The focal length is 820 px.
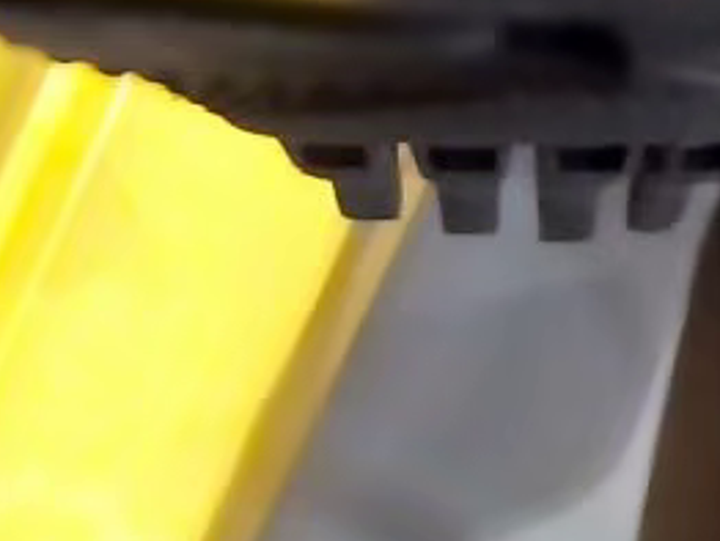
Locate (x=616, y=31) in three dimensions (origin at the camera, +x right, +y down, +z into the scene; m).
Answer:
(0.017, -0.016, 0.054)

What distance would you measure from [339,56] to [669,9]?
0.94 inches

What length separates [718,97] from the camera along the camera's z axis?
0.191 feet

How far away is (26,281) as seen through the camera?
7.42 inches

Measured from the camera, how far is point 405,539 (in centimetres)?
73.4

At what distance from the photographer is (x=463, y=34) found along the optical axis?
56 millimetres

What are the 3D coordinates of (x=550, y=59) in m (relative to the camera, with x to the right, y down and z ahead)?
(0.014, -0.015, 0.058)

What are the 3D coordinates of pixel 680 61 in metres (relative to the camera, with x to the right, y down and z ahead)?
(0.022, -0.015, 0.055)

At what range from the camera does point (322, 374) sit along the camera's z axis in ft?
2.30

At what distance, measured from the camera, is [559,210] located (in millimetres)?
106

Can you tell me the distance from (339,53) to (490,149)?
3.3cm

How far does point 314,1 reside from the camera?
0.183 feet

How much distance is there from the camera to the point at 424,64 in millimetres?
61

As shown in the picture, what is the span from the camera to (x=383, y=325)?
73.4 centimetres
